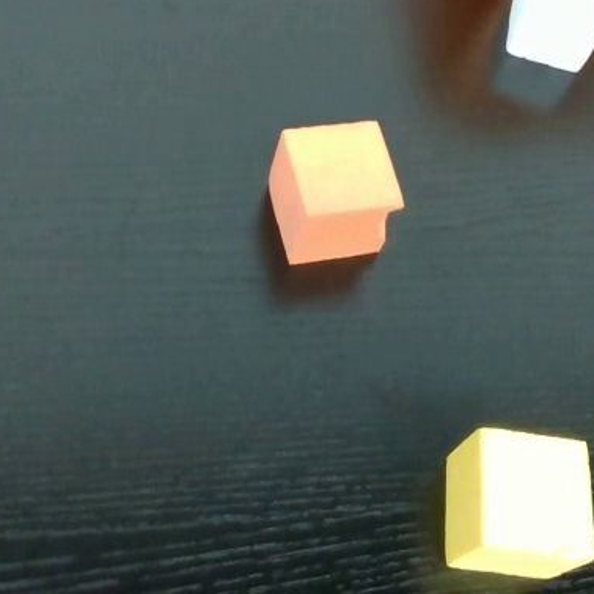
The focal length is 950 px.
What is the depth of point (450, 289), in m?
0.360
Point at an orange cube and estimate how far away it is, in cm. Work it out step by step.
Position in the image: (333, 184)
Opposite edges: (326, 125), (344, 256)
Size in pixels = √((344 − 326)² + (256 − 125)²) = 132 px
True size ≈ 4.9 cm
Depth = focal length × true size ÷ size in pixels = 950 × 4.9 ÷ 132 = 35.3 cm
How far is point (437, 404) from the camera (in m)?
0.334
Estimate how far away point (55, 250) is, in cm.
33.1
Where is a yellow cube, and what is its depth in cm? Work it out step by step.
Position in the image: (519, 484)
Opposite edges: (447, 501), (591, 506)
Size in pixels = √((591 − 447)² + (506 − 501)²) = 144 px
True size ≈ 4.6 cm
Depth = focal length × true size ÷ size in pixels = 950 × 4.6 ÷ 144 = 30.3 cm
